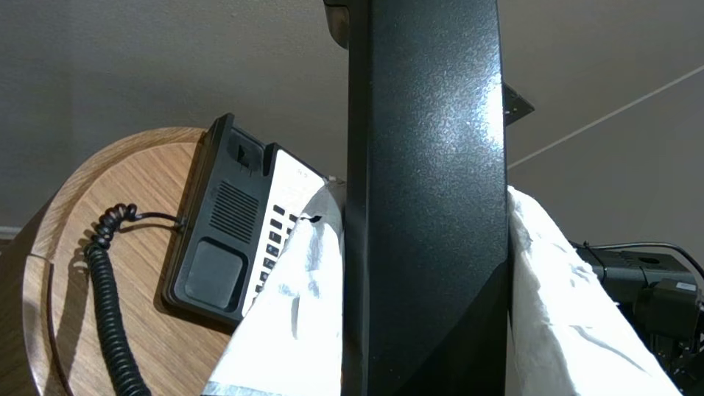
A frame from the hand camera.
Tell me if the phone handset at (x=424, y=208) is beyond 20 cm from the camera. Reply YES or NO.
NO
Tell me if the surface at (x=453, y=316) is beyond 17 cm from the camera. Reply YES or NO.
NO
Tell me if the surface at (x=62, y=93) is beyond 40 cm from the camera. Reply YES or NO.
YES
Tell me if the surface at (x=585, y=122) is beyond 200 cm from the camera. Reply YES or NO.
NO
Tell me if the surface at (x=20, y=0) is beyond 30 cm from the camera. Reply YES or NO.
YES
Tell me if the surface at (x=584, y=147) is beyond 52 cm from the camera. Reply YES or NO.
YES
